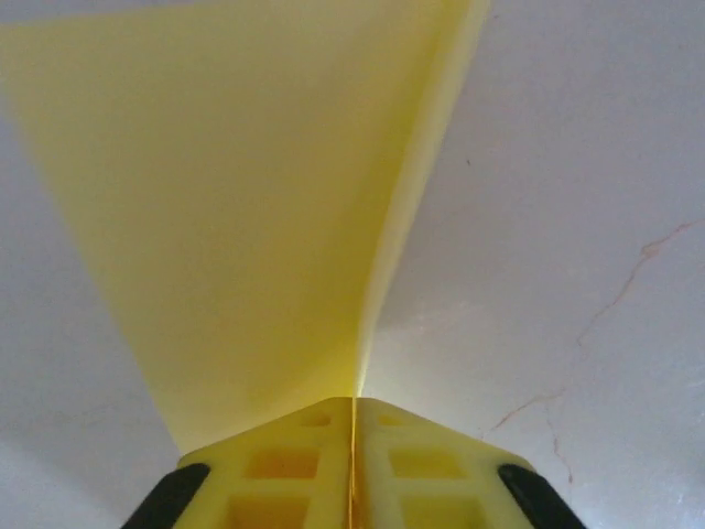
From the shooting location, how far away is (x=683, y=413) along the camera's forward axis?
0.127 m

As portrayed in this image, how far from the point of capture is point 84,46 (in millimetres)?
85

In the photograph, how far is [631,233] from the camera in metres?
0.105

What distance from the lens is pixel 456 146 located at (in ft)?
0.314

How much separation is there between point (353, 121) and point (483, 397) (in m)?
0.083

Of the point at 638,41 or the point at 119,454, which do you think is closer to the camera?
the point at 638,41

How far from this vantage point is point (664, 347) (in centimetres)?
11.8

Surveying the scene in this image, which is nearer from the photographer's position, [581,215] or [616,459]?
[581,215]

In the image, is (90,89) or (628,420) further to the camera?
(628,420)

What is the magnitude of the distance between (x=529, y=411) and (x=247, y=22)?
12.2 centimetres

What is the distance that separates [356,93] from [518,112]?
3.6 cm

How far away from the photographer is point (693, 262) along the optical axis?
0.358 ft

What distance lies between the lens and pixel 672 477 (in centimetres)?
13.7

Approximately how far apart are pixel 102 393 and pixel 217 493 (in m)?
0.076

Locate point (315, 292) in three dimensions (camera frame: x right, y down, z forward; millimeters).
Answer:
(-9, 7, 107)

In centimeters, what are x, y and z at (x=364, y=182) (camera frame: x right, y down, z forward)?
(0.3, -1.9, 9.8)

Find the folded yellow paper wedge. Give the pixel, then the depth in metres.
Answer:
(243, 219), 0.100 metres

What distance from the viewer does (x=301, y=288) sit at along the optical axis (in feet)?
0.350
